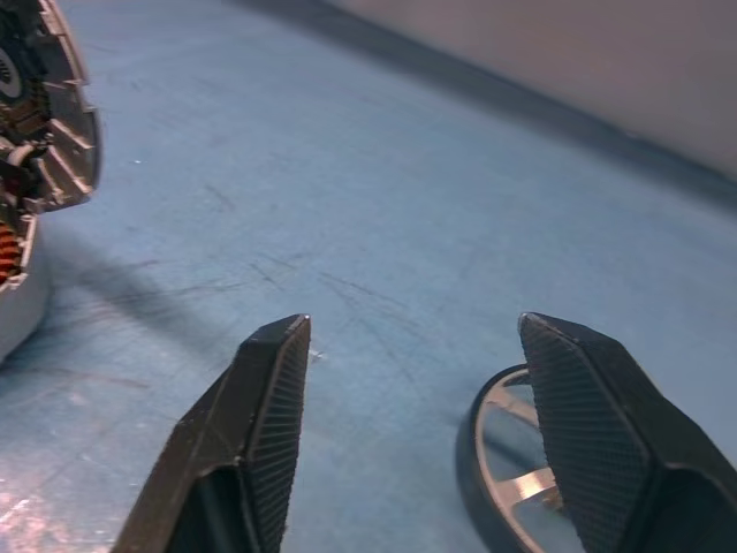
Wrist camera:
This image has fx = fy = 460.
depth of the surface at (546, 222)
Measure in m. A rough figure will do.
0.31 m
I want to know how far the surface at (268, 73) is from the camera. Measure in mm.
389 mm
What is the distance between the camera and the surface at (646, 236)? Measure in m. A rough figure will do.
0.33 m
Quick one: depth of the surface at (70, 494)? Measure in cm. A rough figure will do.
14 cm
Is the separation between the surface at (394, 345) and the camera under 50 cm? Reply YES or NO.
YES
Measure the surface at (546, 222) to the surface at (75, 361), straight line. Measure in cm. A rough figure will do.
28 cm
